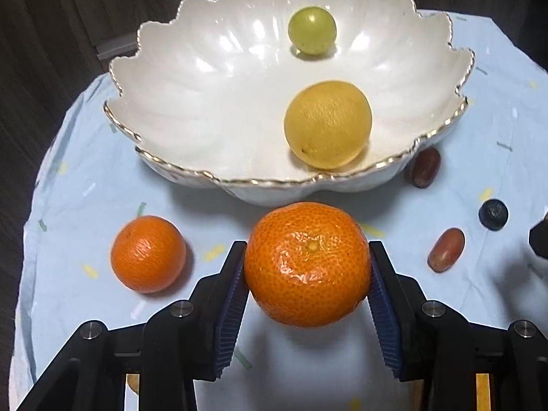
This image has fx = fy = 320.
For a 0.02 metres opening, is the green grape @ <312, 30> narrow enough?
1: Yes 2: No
2

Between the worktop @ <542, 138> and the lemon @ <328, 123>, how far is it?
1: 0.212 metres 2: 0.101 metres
1

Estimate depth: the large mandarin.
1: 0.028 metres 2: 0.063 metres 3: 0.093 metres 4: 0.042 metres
3

